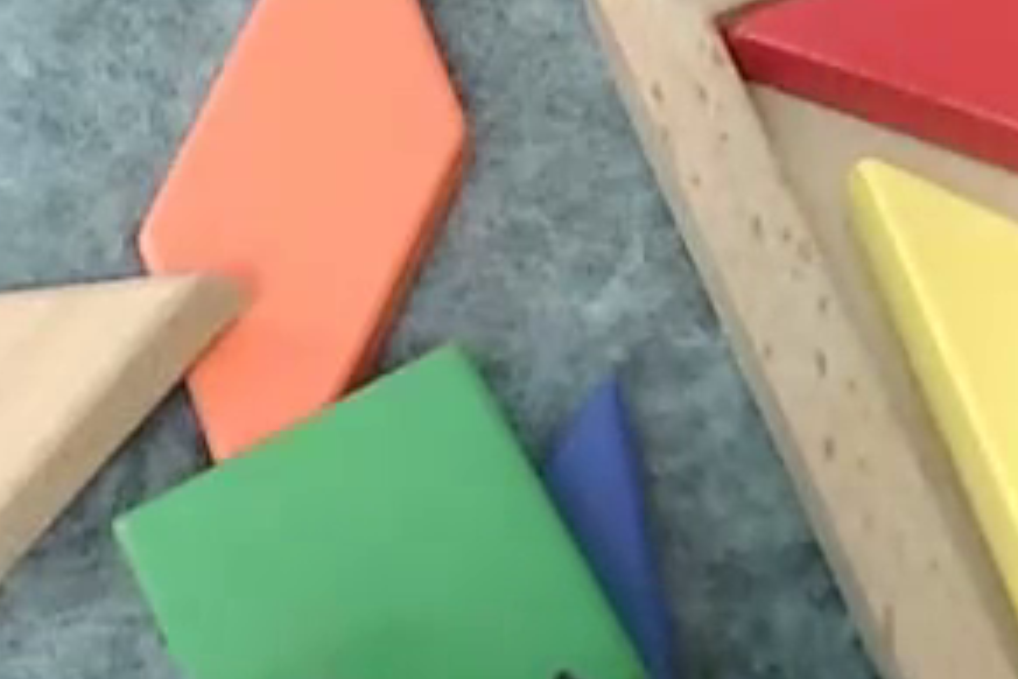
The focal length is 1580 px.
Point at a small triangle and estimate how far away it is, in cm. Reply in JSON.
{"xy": [33, 421], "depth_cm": 15.3}
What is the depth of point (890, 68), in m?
0.155
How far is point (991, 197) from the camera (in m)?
0.158
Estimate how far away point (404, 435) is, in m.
0.140
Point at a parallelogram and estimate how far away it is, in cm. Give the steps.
Position in the image: (313, 176)
Edge pixels: (202, 110), (439, 231)
Size in the image = √((439 − 202)² + (231 − 110)²) = 266 px
Real size ≈ 2.7 cm
Depth = focal length × real size / size in the image = 1580 × 2.7 / 266 = 16.0 cm
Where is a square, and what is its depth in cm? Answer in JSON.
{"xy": [383, 582], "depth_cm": 13.7}
